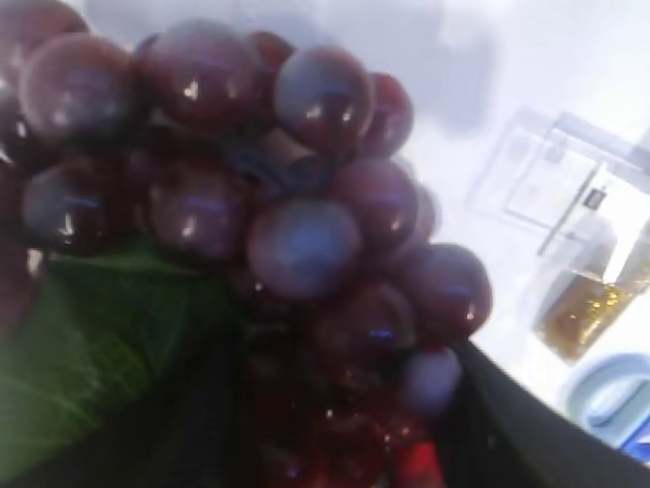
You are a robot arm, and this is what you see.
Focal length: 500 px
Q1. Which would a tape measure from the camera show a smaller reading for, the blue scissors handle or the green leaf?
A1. the green leaf

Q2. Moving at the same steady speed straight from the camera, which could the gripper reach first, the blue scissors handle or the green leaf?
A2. the green leaf

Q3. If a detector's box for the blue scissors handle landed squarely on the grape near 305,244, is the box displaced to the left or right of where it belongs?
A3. left

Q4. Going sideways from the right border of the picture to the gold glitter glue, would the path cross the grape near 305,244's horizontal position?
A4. no

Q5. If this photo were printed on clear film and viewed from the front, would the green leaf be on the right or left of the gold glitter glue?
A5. left

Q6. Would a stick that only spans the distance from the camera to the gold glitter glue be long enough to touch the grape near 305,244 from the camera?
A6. yes

